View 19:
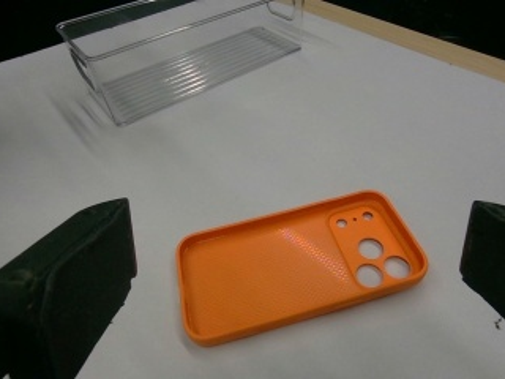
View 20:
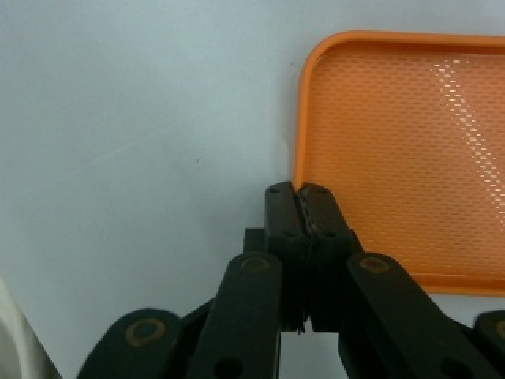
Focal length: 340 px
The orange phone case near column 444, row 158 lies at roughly 10.6 cm from the camera.
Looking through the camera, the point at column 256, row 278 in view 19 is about 22.4 cm away.
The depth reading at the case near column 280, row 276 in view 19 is 22.3 cm.
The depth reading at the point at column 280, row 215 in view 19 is 24.8 cm.
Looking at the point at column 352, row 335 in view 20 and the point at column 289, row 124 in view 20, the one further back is the point at column 289, row 124 in view 20.
